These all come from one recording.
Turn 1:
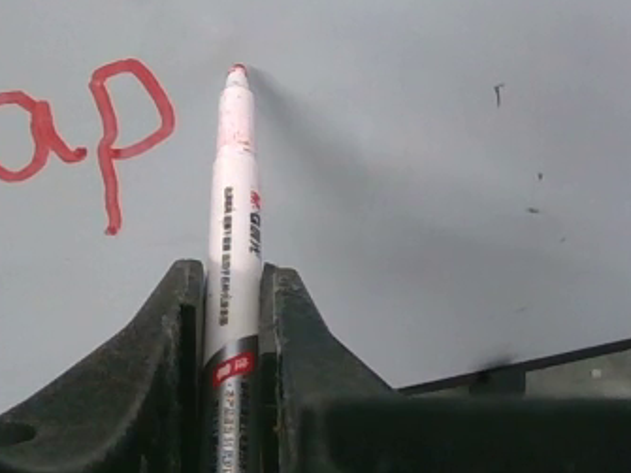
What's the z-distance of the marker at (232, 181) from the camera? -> approximately 15.7 centimetres
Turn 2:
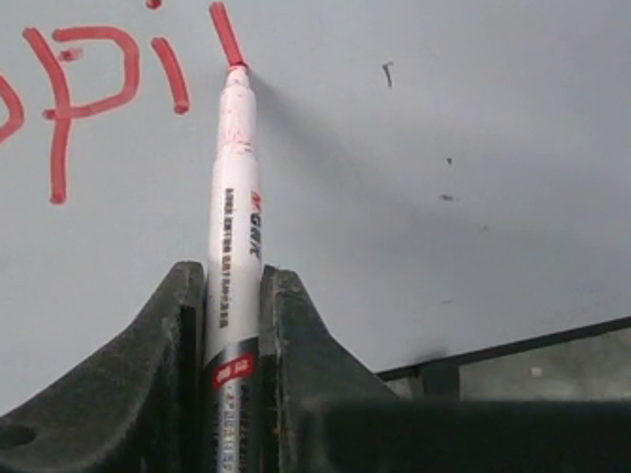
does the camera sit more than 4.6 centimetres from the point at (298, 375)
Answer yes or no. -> yes
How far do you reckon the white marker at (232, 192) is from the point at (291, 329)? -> approximately 4.9 centimetres
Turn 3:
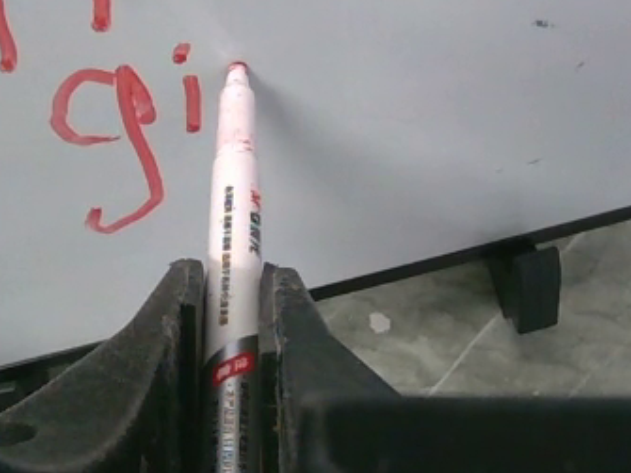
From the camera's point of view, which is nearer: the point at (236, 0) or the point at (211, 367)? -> the point at (211, 367)
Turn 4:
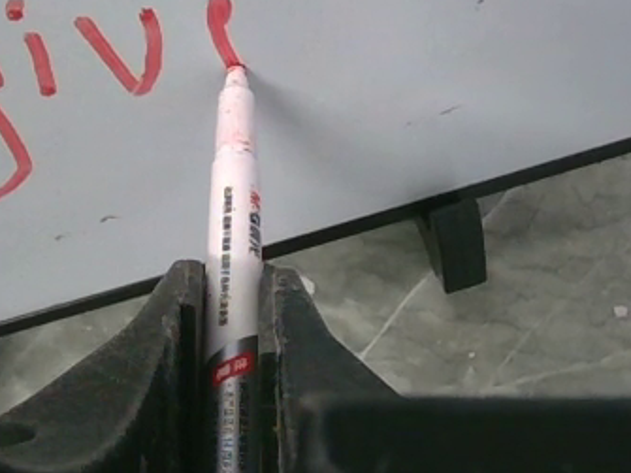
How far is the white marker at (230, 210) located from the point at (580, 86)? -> approximately 11.0 centimetres
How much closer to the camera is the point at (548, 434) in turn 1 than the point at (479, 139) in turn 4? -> 18.3 centimetres
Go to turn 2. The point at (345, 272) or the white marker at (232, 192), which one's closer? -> the white marker at (232, 192)
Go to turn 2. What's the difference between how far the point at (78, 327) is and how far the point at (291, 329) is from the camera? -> approximately 12.2 centimetres
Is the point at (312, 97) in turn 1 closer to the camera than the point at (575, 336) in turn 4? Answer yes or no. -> yes
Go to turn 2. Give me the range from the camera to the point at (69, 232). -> approximately 21.0 centimetres
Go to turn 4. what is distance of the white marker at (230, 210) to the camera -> approximately 15.3 centimetres
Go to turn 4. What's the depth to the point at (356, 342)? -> approximately 25.1 centimetres
